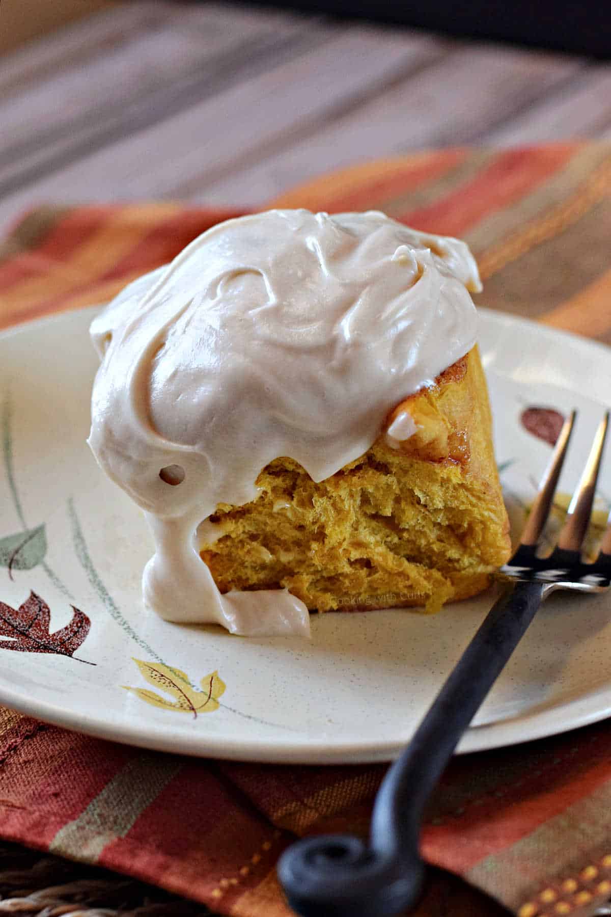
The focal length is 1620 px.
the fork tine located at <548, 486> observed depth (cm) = 34.1
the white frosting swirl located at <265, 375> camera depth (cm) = 29.7
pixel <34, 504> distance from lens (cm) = 34.6
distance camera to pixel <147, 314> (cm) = 32.0
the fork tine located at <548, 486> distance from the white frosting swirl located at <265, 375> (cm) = 7.6
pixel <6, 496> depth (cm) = 34.7
